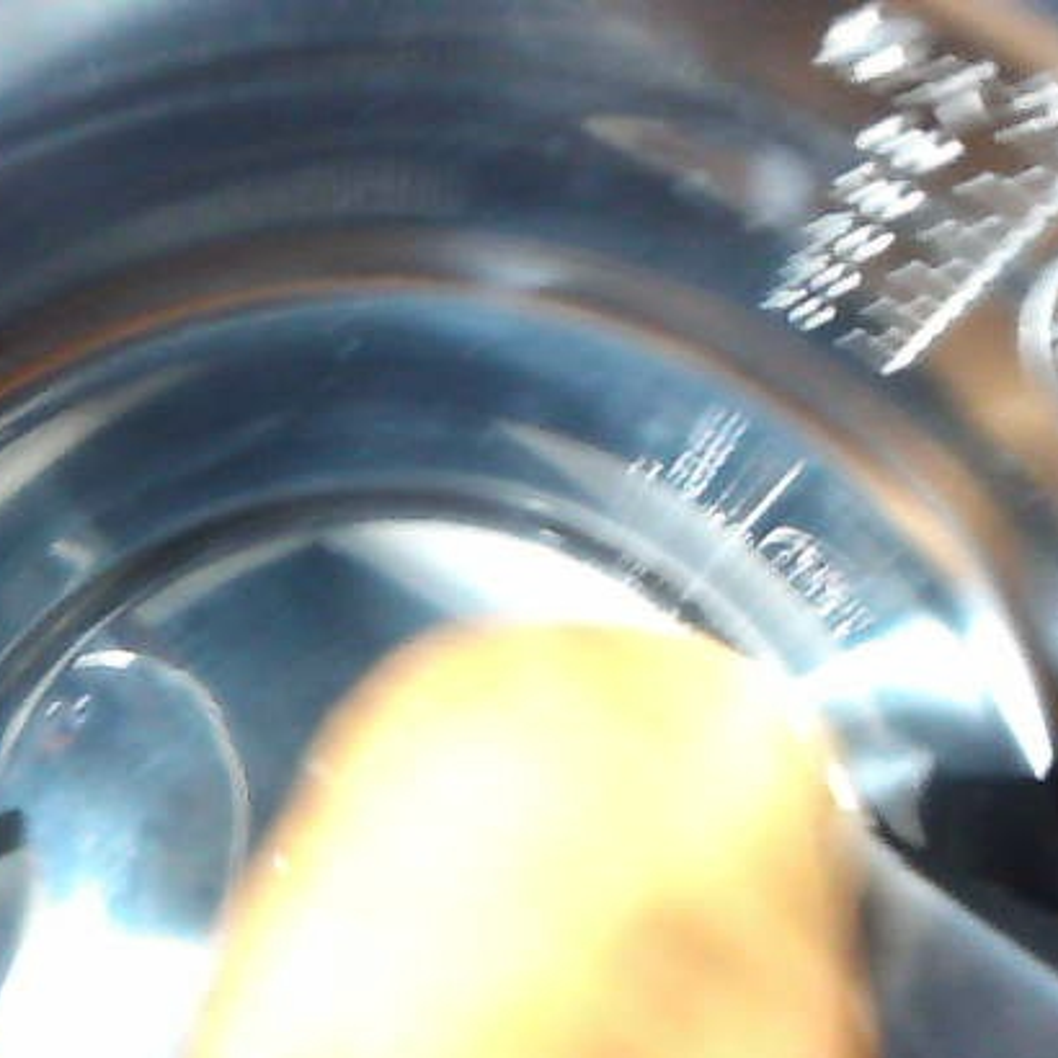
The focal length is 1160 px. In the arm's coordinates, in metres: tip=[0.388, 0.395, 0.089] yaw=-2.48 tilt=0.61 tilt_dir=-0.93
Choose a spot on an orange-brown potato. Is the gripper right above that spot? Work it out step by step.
Orange-brown potato: pixel (543, 904)
Where the gripper would land: (434, 840)
Gap right in the image ≈ 0.007 m
Gap up in the image ≈ -0.007 m
Image right, in the arm's axes = (cos(yaw), sin(yaw)) = (cos(-2.48), sin(-2.48)) = (-0.789, -0.614)
Image up, in the arm's axes = (-sin(yaw), cos(yaw)) = (0.614, -0.789)
Move = gap right × image right + gap up × image up = 0.007 × (-0.789, -0.614) + (-0.007) × (0.614, -0.789) = (-0.010, 0.001) m
New position = tip + move = (0.388, 0.395) + (-0.010, 0.001) = (0.378, 0.396) m
Length of the move = √((-0.010)² + 0.001²) = 0.010 m
Lined up (within 0.02 m)? 0.010 < 0.02, so yes
